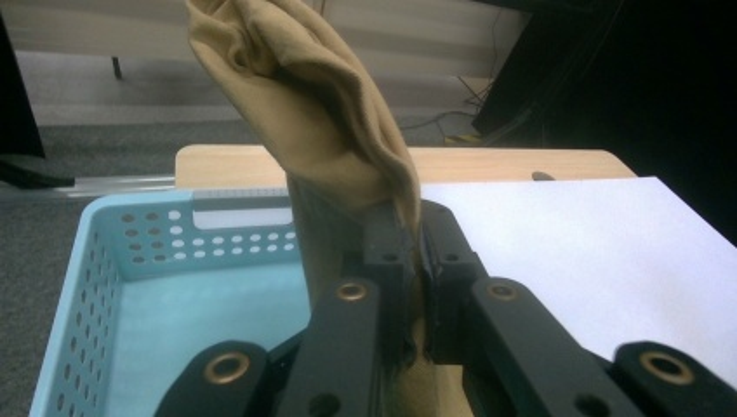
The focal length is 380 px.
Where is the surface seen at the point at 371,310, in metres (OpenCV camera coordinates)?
(0.000, 0.018, 0.066)

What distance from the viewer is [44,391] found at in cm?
17.6

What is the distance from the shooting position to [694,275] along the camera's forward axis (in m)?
0.518

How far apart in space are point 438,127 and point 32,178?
157.1 centimetres

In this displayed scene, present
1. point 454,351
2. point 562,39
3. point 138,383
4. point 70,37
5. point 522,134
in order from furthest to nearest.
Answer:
point 522,134 → point 562,39 → point 70,37 → point 138,383 → point 454,351

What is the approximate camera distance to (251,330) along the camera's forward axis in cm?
30.4

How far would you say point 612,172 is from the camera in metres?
0.703

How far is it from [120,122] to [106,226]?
4.249 ft

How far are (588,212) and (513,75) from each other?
1.177m

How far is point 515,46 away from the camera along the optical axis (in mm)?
1472

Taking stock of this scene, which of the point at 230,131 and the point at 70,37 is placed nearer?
the point at 70,37

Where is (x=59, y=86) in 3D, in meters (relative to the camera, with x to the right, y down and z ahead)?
(-1.124, -0.447, 1.360)

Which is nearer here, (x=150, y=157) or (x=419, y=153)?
(x=419, y=153)

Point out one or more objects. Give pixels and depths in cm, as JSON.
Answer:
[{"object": "fabric", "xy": [305, 105], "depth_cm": 10.4}]

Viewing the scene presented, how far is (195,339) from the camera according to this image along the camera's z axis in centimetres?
28.9

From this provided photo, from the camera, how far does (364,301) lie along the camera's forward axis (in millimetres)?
68

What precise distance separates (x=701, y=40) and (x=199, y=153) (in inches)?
52.40

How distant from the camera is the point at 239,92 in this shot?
0.100 metres
